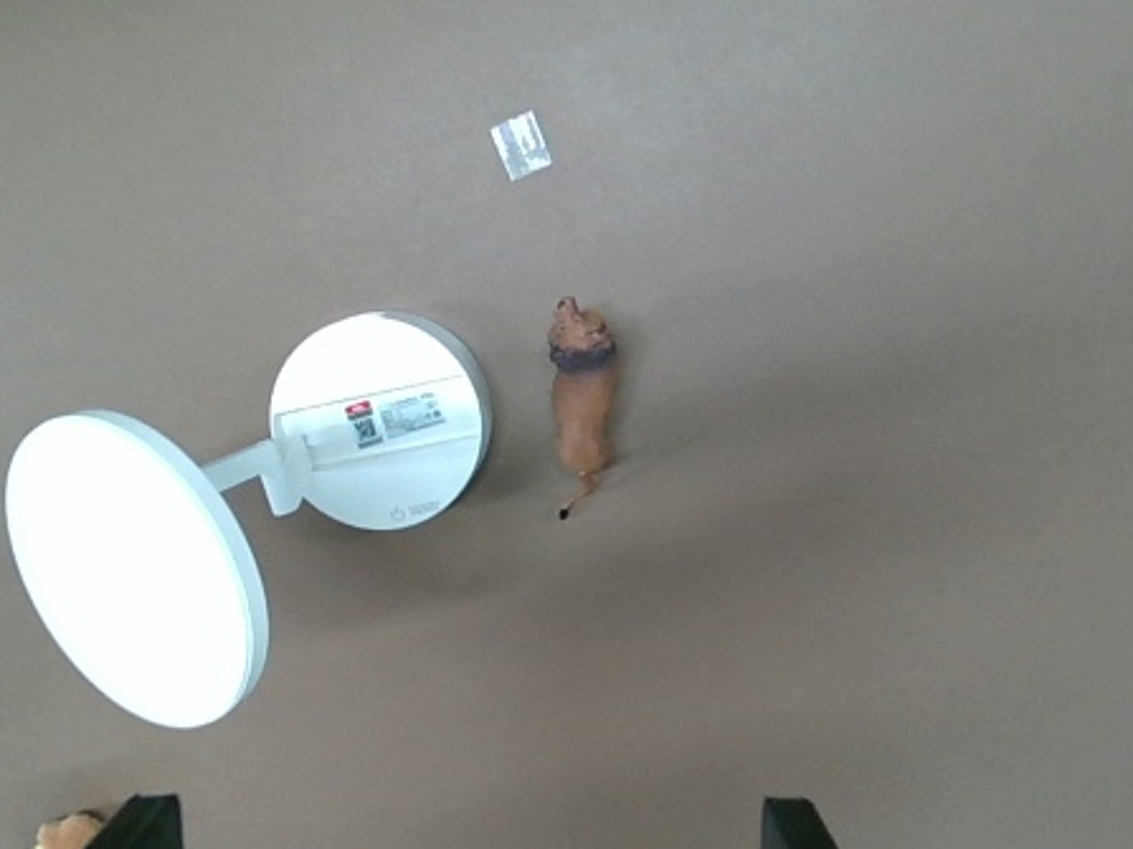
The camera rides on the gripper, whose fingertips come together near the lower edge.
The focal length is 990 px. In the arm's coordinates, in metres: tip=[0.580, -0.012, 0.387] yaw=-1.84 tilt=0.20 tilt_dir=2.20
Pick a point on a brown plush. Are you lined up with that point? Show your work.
Brown plush: pixel (576, 338)
Going straight down, the gripper lands at: (599, 410)
Gap right in the picture ≈ -0.010 m
Gap up in the picture ≈ 0.039 m
Picture right, in the arm's axes = (cos(yaw), sin(yaw)) = (cos(-1.84), sin(-1.84)) = (-0.266, -0.964)
Picture up, in the arm's axes = (-sin(yaw), cos(yaw)) = (0.964, -0.266)
Move = gap right × picture right + gap up × picture up = -0.010 × (-0.266, -0.964) + 0.039 × (0.964, -0.266) = (0.040, -0.001) m
Goal = tip + move = (0.580, -0.012) + (0.040, -0.001) = (0.620, -0.013) m
Distance to move = √(0.040² + (-0.001)²) = 0.040 m
Lined up (within 0.02 m)? 0.040 ≥ 0.02, so no
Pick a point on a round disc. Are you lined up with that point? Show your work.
Round disc: pixel (133, 553)
Going straight down, the gripper lands at: (599, 410)
Gap right in the picture ≈ -0.147 m
Gap up in the picture ≈ -0.010 m
Picture right, in the arm's axes = (cos(yaw), sin(yaw)) = (cos(-1.84), sin(-1.84)) = (-0.266, -0.964)
Picture up, in the arm's axes = (-sin(yaw), cos(yaw)) = (0.964, -0.266)
Move = gap right × picture right + gap up × picture up = -0.147 × (-0.266, -0.964) + (-0.010) × (0.964, -0.266) = (0.029, 0.144) m
Goal = tip + move = (0.580, -0.012) + (0.029, 0.144) = (0.609, 0.132) m
Distance to move = √(0.029² + 0.144²) = 0.147 m
Lined up (within 0.02 m)? 0.147 ≥ 0.02, so no
